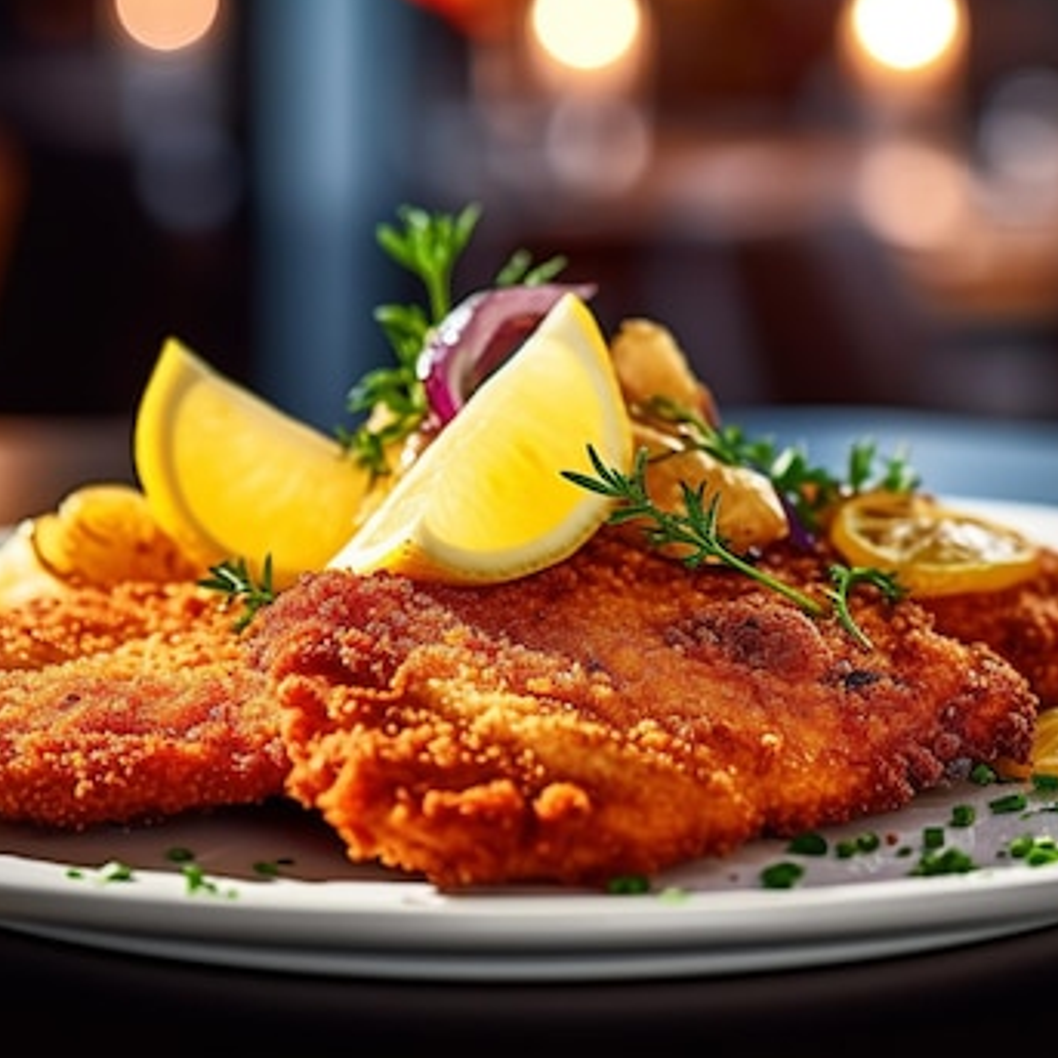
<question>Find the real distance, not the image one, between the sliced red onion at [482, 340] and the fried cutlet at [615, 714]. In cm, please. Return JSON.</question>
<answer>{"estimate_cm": 13}</answer>
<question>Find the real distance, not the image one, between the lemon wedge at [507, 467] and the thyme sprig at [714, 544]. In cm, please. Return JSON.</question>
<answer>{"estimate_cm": 4}</answer>
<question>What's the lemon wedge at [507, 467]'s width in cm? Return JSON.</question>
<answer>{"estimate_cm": 3}</answer>
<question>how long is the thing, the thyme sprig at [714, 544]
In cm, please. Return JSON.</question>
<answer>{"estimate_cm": 6}</answer>
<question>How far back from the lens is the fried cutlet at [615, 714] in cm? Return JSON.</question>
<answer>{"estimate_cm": 64}</answer>
